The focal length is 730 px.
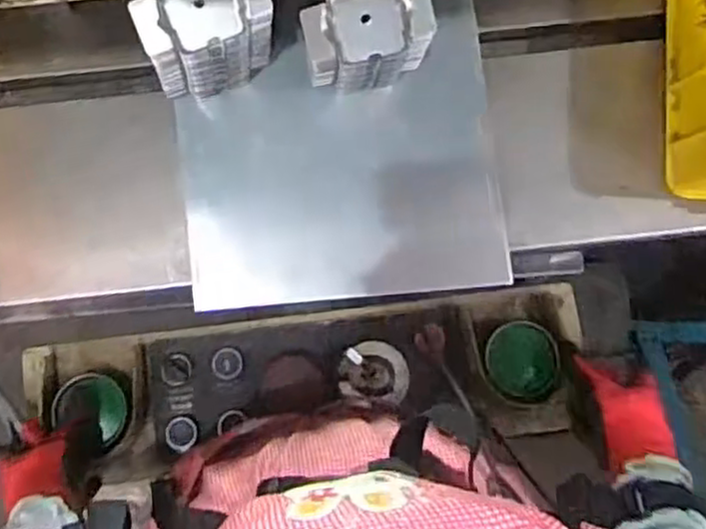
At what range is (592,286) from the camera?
163.6 cm

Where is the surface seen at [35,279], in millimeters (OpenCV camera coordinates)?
(-268, 13, 602)

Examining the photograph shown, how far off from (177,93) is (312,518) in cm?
38.0

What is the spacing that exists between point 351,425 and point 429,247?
17.3 centimetres

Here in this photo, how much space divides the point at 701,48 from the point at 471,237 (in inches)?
9.66

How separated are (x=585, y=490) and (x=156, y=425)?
0.40 meters

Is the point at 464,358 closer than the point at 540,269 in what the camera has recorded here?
Yes

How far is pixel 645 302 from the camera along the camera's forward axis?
1.70 meters

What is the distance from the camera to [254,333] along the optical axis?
73.3 cm

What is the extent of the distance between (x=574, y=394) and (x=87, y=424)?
46.0 cm

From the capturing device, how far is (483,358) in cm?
72.6

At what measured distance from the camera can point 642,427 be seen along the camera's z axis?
2.128ft

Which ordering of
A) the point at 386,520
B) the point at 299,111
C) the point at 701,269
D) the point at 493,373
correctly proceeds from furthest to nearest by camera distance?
the point at 701,269
the point at 493,373
the point at 299,111
the point at 386,520

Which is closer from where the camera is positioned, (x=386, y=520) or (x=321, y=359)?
(x=386, y=520)

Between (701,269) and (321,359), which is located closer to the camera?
(321,359)

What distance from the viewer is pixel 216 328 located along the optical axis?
738 millimetres

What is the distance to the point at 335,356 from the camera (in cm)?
73.2

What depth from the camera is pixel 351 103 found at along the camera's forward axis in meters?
0.63

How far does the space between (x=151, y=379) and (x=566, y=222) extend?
0.43m

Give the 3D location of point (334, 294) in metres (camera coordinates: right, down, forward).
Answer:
(-0.017, 0.026, 0.637)

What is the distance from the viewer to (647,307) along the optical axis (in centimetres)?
169.5

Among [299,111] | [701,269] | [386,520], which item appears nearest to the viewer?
[386,520]

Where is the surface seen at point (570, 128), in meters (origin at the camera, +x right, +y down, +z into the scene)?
(0.192, -0.121, 0.657)
